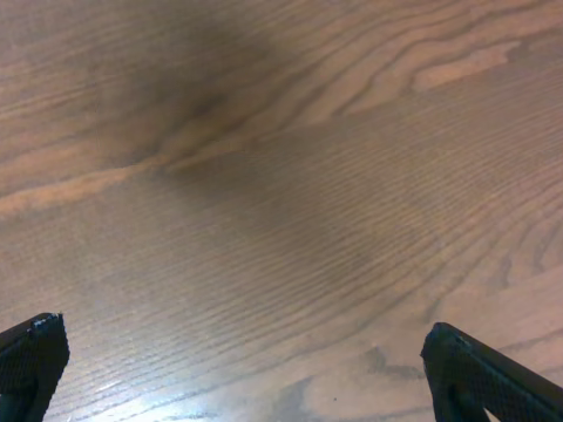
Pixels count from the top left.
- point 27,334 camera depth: 7.8 cm
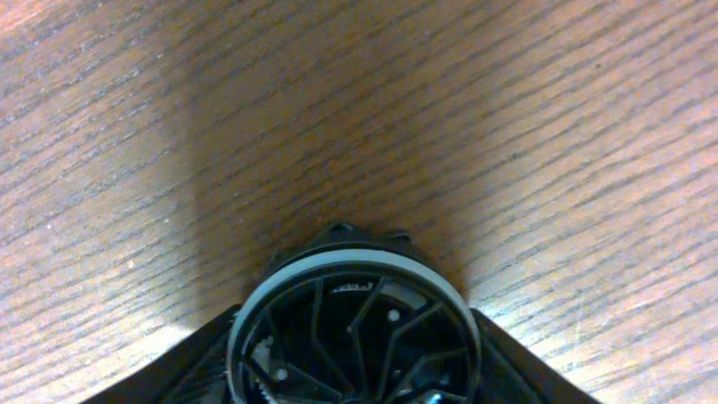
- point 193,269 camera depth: 9.2 cm
